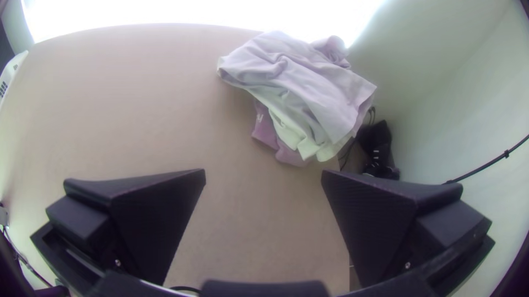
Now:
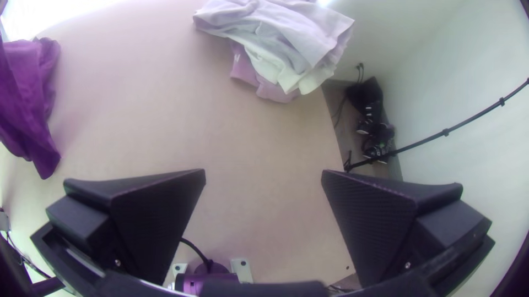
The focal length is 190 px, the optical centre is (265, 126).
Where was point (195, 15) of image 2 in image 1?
[222, 67]
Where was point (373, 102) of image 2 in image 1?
[381, 145]
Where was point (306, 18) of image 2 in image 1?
[331, 85]
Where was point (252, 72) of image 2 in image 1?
[273, 135]
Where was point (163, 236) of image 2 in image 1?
on the gripper
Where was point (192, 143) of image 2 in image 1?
[210, 200]
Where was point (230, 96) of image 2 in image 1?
[250, 157]
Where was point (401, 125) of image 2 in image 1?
[406, 171]
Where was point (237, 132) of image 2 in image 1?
[254, 194]
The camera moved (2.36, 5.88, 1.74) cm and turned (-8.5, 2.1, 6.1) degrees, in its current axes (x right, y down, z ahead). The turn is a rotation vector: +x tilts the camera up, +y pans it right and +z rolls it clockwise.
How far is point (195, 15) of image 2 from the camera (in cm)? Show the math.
Same point in image 1: (222, 67)
Lens distortion: too large to triangulate
Estimated depth ≈ 28.5 cm
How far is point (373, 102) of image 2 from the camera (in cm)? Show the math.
Same point in image 1: (381, 145)
Lens distortion: too large to triangulate
Estimated depth ≈ 146.7 cm
